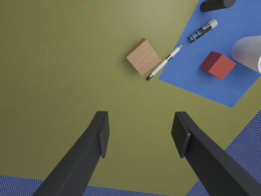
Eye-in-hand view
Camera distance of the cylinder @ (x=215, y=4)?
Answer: 0.248 m
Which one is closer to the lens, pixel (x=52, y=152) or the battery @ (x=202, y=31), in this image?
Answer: the battery @ (x=202, y=31)
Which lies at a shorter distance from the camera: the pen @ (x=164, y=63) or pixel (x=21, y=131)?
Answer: the pen @ (x=164, y=63)
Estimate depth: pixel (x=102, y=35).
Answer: 0.322 m
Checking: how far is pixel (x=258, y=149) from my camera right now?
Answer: 1.856 m
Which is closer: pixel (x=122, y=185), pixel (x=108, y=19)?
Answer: pixel (x=108, y=19)
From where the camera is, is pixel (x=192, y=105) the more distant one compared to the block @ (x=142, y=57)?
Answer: yes
